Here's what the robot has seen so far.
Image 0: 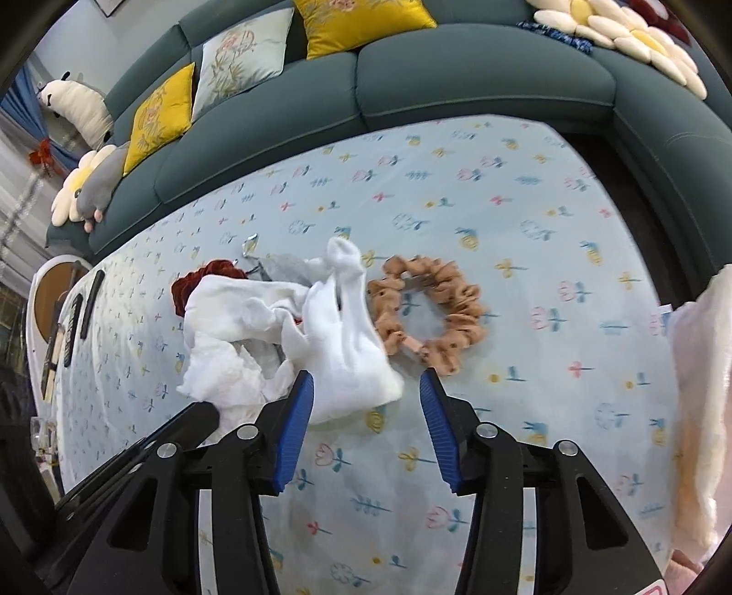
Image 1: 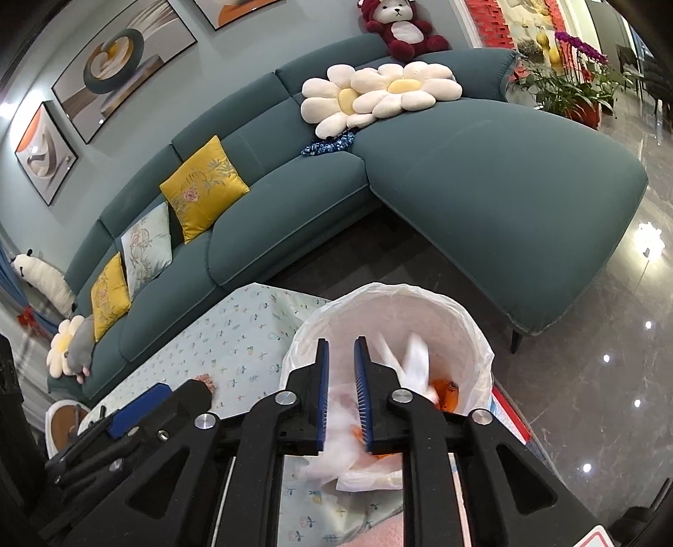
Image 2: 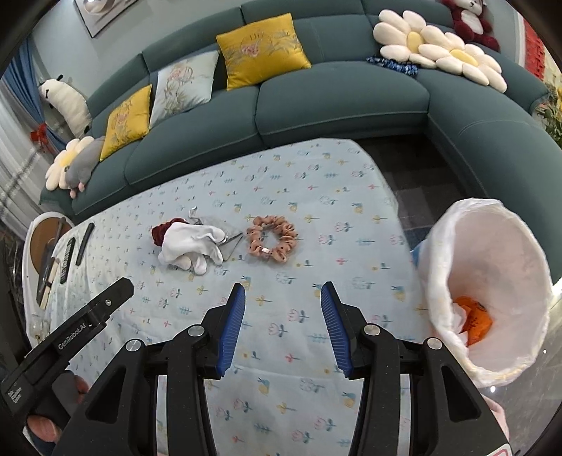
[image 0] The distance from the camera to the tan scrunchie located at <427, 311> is 177 mm.
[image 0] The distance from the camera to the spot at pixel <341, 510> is 141 mm.
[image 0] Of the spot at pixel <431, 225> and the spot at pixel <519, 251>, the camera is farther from the spot at pixel <431, 225>.
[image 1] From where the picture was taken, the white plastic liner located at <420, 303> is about 332 mm away.
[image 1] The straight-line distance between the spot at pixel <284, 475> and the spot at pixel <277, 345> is 211 mm.
